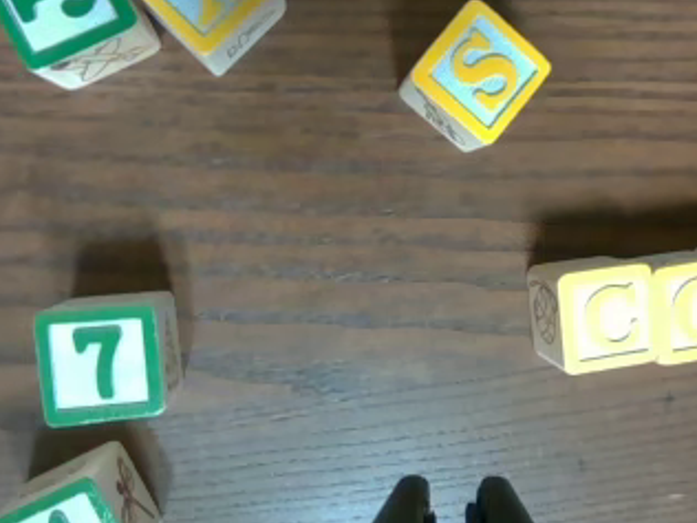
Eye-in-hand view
| point (371, 427) depth value | 0.232 metres. |
| point (607, 56) depth value | 0.227 metres. |
| point (173, 387) depth value | 0.208 metres. |
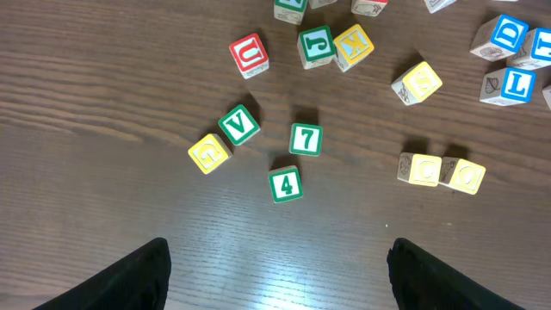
| point (275, 19) depth value | 0.299 metres. |
| point (101, 266) depth value | 0.313 metres. |
| point (151, 172) depth value | 0.308 metres. |
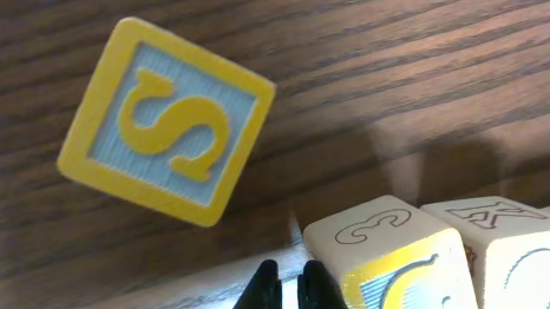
| point (23, 127) depth value | 0.091 metres. |
| point (381, 219) depth value | 0.097 metres. |
| point (107, 189) depth value | 0.068 metres. |
